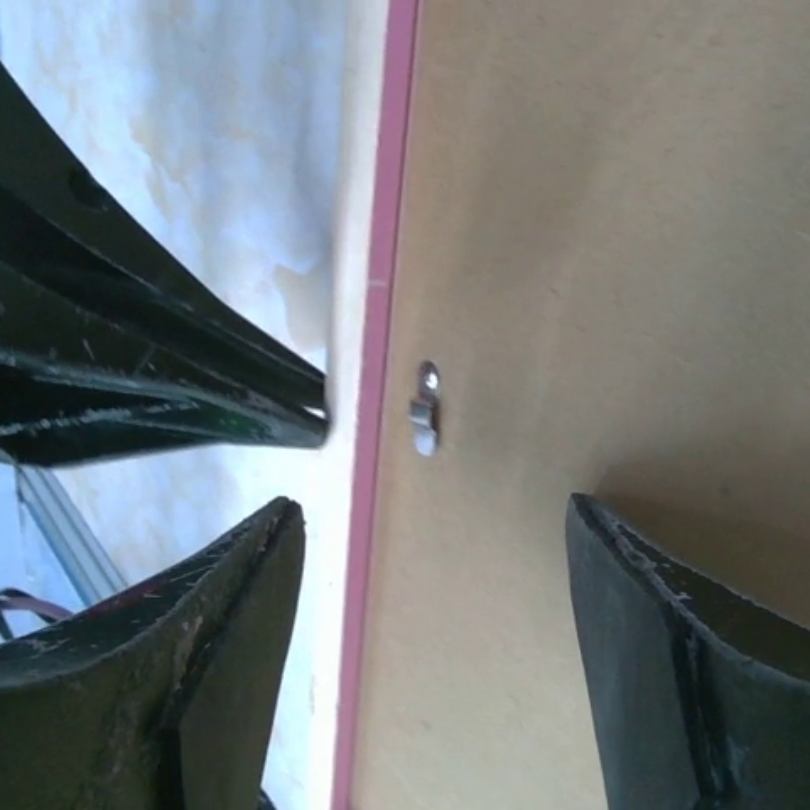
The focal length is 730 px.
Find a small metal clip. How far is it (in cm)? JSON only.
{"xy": [426, 387], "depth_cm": 18.2}
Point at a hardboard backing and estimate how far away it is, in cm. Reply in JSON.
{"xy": [783, 279], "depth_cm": 11.5}
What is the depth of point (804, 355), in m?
0.115
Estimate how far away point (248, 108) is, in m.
0.232
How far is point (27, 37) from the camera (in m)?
0.381
